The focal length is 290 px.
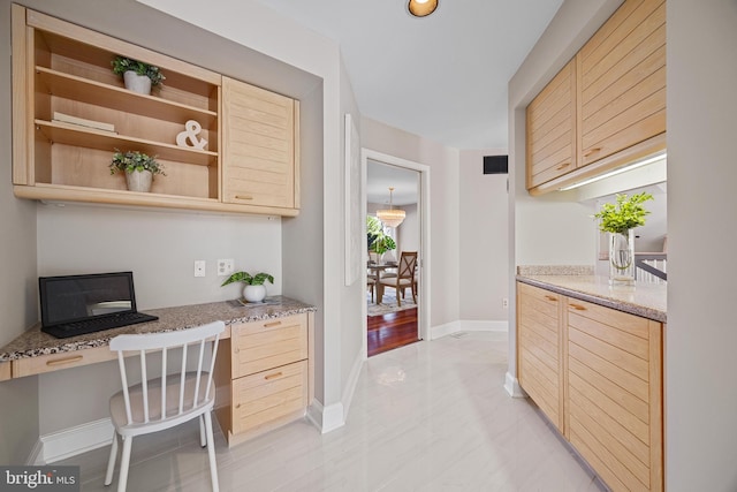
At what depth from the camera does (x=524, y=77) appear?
2.04 m

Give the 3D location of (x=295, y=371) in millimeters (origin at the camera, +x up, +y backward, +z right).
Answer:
(-781, -1787, -455)

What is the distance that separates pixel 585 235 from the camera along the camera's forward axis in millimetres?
2189

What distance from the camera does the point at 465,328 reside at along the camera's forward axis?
388 centimetres

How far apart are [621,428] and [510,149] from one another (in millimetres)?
1884

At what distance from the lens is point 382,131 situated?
3096 millimetres

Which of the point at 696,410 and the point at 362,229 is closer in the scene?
the point at 696,410

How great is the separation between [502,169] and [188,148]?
3.52 metres

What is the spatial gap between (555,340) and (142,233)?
2.52m

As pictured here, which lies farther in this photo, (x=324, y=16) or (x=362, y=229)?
(x=362, y=229)

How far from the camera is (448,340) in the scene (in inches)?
138

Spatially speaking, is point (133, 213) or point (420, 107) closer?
point (133, 213)

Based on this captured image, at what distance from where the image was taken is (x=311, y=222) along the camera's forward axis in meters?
1.91

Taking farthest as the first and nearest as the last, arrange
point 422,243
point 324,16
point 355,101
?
point 422,243
point 355,101
point 324,16

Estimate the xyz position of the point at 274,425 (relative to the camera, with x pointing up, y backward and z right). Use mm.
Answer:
(-1132, -1810, -591)

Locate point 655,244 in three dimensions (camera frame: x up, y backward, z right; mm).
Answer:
(16, -4094, 4096)

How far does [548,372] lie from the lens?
1727 millimetres

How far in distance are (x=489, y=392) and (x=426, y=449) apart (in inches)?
35.1

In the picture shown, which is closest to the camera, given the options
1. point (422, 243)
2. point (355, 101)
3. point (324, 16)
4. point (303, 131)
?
point (324, 16)

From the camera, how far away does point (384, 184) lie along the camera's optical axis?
613cm

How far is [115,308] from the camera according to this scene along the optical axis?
61.0 inches

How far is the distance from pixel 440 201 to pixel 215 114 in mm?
2705

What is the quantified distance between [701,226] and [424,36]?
5.60 ft
